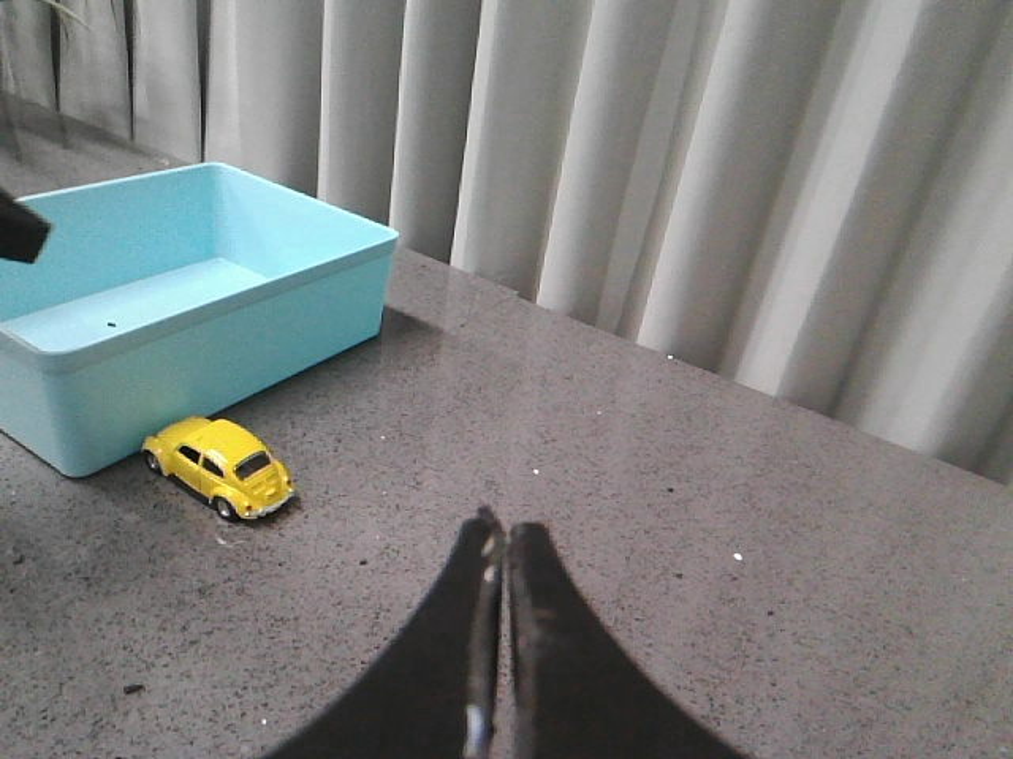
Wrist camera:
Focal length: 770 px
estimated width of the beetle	4.8 cm.
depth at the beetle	48.9 cm.
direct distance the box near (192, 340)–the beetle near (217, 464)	9.2 cm.
